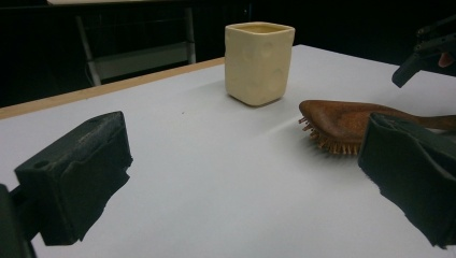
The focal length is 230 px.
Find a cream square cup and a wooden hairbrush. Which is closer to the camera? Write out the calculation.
Cream square cup: at (258, 41), depth ≈ 30.4 cm
Wooden hairbrush: at (336, 119), depth ≈ 25.7 cm
Depths: 25.7 < 30.4
Answer: wooden hairbrush
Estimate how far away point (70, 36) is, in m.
1.412
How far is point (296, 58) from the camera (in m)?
0.595
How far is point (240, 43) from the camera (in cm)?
32.4
